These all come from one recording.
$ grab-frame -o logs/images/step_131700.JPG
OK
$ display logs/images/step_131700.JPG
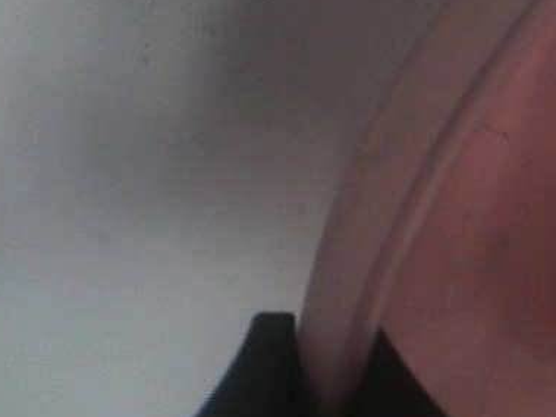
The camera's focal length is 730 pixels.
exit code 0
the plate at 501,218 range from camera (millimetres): 110
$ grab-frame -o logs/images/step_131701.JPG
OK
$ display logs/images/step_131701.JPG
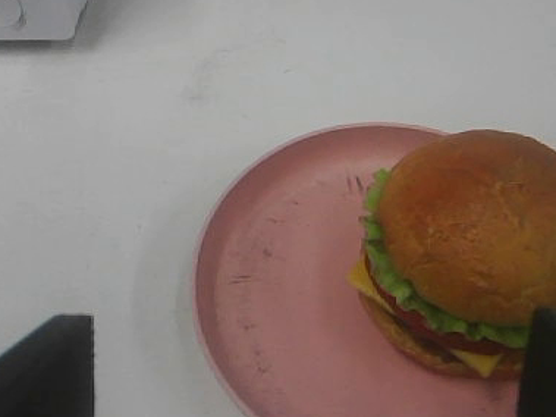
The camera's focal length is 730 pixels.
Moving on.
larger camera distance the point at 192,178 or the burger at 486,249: point at 192,178
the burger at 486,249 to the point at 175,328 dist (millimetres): 170
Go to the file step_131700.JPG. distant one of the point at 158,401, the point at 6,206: point at 158,401
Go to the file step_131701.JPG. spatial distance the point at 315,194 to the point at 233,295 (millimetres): 81
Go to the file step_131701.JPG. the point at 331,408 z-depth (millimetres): 352
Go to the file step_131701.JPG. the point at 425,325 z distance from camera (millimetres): 326
